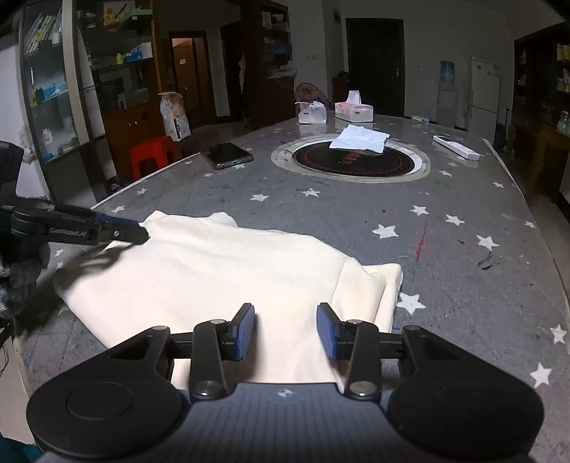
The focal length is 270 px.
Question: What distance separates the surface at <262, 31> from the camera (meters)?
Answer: The camera is 2.859 m from the surface at <262, 31>.

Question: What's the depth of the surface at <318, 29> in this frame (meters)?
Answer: I'd estimate 3.086 m.

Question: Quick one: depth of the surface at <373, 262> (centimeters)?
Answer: I'd say 22.8 cm.

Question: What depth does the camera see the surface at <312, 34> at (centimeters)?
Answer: Looks like 317.3 cm.

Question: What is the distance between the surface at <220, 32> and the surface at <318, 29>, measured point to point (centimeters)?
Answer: The distance is about 185.9 cm.

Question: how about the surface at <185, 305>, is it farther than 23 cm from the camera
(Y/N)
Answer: N

